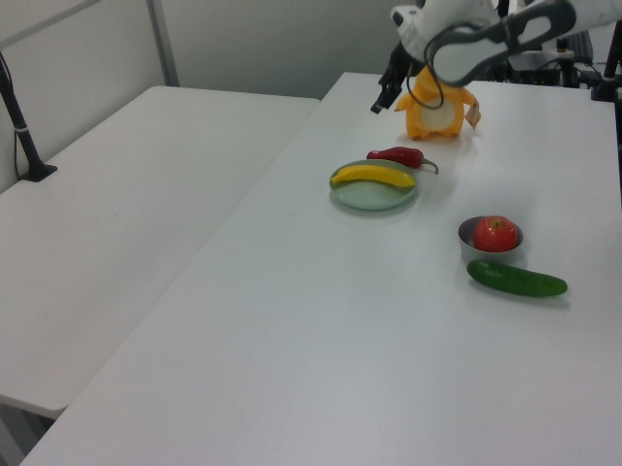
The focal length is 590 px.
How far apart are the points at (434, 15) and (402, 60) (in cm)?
12.8
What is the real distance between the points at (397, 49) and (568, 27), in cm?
36.9
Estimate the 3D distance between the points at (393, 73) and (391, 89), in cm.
5.1
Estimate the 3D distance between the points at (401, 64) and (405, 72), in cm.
1.9
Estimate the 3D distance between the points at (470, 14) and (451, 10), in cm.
3.8
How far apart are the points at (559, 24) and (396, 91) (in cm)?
37.4
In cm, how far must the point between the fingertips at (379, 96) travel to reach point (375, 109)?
5.8
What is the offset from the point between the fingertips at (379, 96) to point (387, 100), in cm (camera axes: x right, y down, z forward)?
0.8, 2.5, -7.3
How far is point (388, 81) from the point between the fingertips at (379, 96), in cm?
8.3
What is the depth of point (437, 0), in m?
1.100
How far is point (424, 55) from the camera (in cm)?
118.8
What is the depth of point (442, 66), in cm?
106.5
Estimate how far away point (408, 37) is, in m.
1.181
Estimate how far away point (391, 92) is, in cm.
125.1
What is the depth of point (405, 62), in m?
1.220
